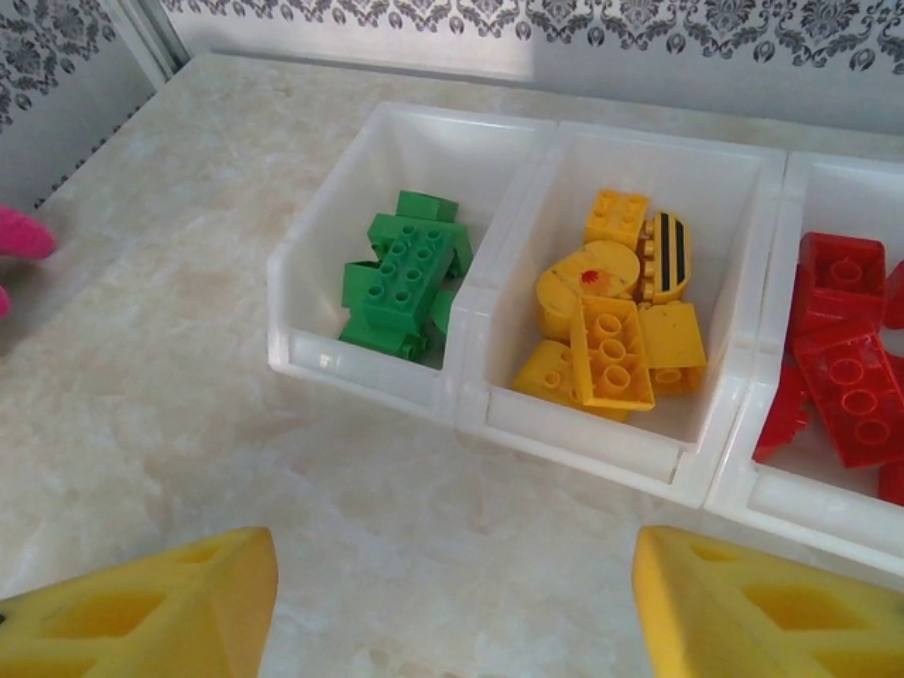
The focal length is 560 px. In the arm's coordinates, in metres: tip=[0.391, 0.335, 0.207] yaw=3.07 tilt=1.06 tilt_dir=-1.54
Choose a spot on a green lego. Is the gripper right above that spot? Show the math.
Green lego: pixel (418, 205)
Where the gripper would land: (530, 660)
Offset right in the picture ≈ -0.050 m
Offset up in the picture ≈ 0.267 m
Picture right, in the arm's axes = (cos(yaw), sin(yaw)) = (cos(3.07), sin(3.07)) = (-0.997, 0.072)
Picture up, in the arm's axes = (-sin(yaw), cos(yaw)) = (-0.072, -0.997)
Move = offset right × picture right + offset up × picture up = -0.050 × (-0.997, 0.072) + 0.267 × (-0.072, -0.997) = (0.031, -0.270) m
Goal = tip + move = (0.391, 0.335) + (0.031, -0.270) = (0.422, 0.065) m
Distance to move = √(0.031² + (-0.270)²) = 0.272 m
Lined up (within 0.02 m)? 0.272 ≥ 0.02, so no
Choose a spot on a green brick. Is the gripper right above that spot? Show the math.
Green brick: pixel (384, 229)
Where the gripper would land: (530, 660)
Offset right in the picture ≈ -0.072 m
Offset up in the picture ≈ 0.244 m
Picture right, in the arm's axes = (cos(yaw), sin(yaw)) = (cos(3.07), sin(3.07)) = (-0.997, 0.072)
Picture up, in the arm's axes = (-sin(yaw), cos(yaw)) = (-0.072, -0.997)
Move = offset right × picture right + offset up × picture up = -0.072 × (-0.997, 0.072) + 0.244 × (-0.072, -0.997) = (0.054, -0.248) m
Goal = tip + move = (0.391, 0.335) + (0.054, -0.248) = (0.445, 0.087) m
Distance to move = √(0.054² + (-0.248)²) = 0.254 m
Lined up (within 0.02 m)? 0.254 ≥ 0.02, so no
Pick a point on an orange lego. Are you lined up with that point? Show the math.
Orange lego: pixel (608, 342)
Where the gripper would land: (530, 660)
Offset right in the picture ≈ 0.053 m
Offset up in the picture ≈ 0.136 m
Picture right, in the arm's axes = (cos(yaw), sin(yaw)) = (cos(3.07), sin(3.07)) = (-0.997, 0.072)
Picture up, in the arm's axes = (-sin(yaw), cos(yaw)) = (-0.072, -0.997)
Move = offset right × picture right + offset up × picture up = 0.053 × (-0.997, 0.072) + 0.136 × (-0.072, -0.997) = (-0.063, -0.132) m
Goal = tip + move = (0.391, 0.335) + (-0.063, -0.132) = (0.328, 0.203) m
Distance to move = √((-0.063)² + (-0.132)²) = 0.146 m
Lined up (within 0.02 m)? 0.146 ≥ 0.02, so no
